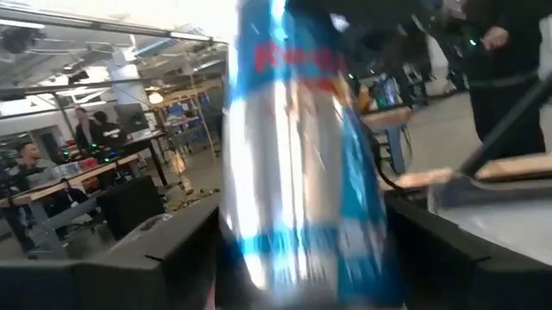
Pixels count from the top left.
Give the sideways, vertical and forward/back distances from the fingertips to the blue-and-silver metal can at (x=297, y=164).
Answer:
left 0.5 cm, up 2.8 cm, back 2.7 cm
